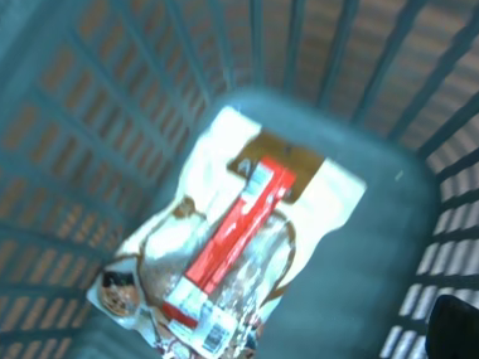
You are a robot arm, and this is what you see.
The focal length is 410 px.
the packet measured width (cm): 13
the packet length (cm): 22
